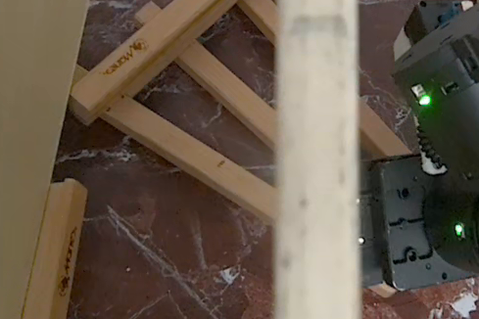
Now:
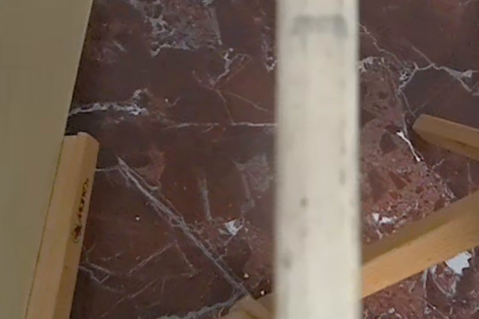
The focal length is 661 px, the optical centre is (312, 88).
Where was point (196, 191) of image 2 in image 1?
[189, 238]
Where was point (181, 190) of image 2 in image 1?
[174, 238]
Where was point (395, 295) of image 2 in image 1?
out of view
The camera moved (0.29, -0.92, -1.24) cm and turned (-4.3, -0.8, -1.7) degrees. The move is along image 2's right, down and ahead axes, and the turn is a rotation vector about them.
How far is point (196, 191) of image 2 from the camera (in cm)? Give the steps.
Same point in image 1: (189, 238)
Lens distortion: small, but non-square pixels can throw off triangulation
Depth ~ 46.9 cm
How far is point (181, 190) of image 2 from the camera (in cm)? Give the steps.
Same point in image 1: (174, 238)
Lens distortion: small, but non-square pixels can throw off triangulation
Depth ~ 46.7 cm
